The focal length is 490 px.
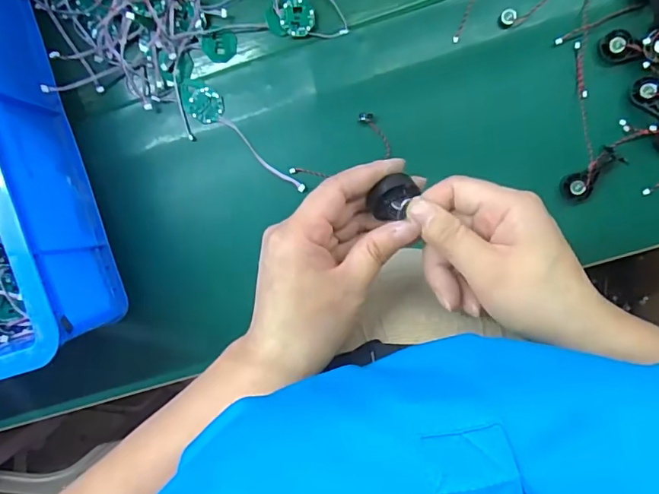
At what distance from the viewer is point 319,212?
0.249m

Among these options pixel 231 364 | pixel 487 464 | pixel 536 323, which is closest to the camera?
pixel 487 464

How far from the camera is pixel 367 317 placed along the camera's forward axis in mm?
295

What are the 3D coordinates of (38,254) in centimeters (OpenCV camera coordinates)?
(-24.3, 0.6, 40.6)

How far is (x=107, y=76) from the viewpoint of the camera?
514 millimetres

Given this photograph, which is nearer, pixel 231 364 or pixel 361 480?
pixel 361 480

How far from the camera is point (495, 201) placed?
0.252 metres

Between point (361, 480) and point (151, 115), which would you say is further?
point (151, 115)

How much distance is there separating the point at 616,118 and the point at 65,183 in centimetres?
55.2

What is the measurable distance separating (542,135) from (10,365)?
0.522m

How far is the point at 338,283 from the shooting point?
25.0 cm

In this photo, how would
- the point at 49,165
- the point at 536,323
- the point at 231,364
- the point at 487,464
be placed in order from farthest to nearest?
the point at 49,165 > the point at 231,364 > the point at 536,323 > the point at 487,464

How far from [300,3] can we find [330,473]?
1.501 ft

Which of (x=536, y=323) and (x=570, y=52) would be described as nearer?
(x=536, y=323)

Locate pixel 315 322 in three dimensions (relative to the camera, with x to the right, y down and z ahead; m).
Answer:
(-0.007, 0.037, 0.240)

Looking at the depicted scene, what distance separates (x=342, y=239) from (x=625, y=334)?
0.151 metres

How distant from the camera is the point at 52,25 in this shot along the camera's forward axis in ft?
1.676

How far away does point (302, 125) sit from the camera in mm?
503

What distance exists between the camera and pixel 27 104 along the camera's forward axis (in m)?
0.462

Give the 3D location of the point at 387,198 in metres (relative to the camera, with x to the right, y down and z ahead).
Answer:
(0.032, -0.027, 0.271)

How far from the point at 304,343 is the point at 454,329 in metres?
0.094

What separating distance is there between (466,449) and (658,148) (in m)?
0.463
